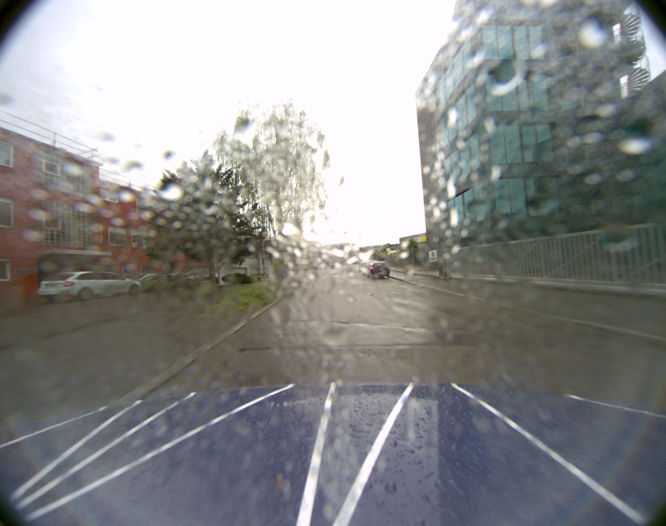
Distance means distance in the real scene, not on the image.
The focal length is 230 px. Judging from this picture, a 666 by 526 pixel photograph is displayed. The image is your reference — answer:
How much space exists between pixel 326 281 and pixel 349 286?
4805 mm

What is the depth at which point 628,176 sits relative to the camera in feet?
57.9

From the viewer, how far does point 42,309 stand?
32.3ft

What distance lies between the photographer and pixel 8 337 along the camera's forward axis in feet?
18.0

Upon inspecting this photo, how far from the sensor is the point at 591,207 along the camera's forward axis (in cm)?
1763

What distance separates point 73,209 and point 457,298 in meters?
24.1

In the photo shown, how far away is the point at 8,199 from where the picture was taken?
41.9ft

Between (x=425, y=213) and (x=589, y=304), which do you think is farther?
(x=425, y=213)

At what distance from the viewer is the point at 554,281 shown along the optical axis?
898cm

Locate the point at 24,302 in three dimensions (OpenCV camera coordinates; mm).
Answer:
(-16434, 1979, 12388)

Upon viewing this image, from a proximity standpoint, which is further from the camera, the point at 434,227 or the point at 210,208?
the point at 434,227

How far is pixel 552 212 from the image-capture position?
73.1 feet

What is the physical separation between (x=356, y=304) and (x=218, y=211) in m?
10.8

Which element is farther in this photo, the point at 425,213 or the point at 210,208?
the point at 425,213

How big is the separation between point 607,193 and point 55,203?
129ft

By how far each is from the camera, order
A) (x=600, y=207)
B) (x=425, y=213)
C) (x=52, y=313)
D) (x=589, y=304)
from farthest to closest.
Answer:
(x=425, y=213)
(x=600, y=207)
(x=52, y=313)
(x=589, y=304)

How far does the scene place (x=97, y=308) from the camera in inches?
369

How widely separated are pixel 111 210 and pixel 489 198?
100 feet

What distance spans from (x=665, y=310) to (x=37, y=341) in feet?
49.6

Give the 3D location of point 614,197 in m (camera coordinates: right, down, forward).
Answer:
(22.08, -5.35, 18.46)

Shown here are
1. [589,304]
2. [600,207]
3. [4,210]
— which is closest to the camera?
[589,304]

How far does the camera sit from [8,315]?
8534 mm

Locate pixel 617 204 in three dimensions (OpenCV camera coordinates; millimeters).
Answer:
(22386, -4863, 18510)
